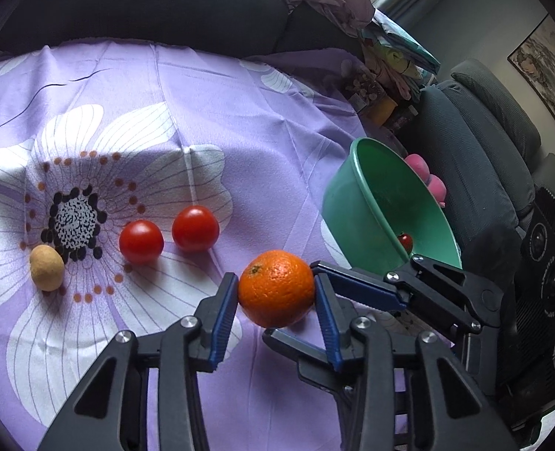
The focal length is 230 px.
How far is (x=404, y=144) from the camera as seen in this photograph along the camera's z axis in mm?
685

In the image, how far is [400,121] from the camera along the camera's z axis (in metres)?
0.64

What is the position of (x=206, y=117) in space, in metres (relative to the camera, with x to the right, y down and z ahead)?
(-0.075, -0.114, 0.213)

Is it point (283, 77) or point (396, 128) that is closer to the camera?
point (283, 77)

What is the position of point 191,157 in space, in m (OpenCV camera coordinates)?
(-0.064, -0.050, 0.156)

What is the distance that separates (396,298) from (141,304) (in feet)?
0.49

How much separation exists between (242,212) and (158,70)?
25.0 centimetres

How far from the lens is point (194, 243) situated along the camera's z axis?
13.9 cm

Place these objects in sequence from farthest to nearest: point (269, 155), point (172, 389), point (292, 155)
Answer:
point (292, 155), point (269, 155), point (172, 389)

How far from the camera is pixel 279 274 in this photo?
4.22 inches

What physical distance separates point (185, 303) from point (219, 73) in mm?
337

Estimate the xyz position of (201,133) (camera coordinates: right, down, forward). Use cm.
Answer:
(-6.5, -7.8, 17.3)

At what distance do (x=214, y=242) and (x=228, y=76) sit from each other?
0.30 m

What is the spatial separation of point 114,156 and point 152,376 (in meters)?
0.14

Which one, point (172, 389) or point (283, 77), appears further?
point (283, 77)

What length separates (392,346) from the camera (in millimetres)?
68

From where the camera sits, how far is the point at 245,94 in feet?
0.97

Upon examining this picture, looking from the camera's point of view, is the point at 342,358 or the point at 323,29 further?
the point at 323,29

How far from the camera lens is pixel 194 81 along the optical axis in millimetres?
252

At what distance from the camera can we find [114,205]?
0.12m

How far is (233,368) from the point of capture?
0.12 m

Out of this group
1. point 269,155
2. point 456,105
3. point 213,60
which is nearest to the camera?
point 269,155

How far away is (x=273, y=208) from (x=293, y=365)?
0.12m
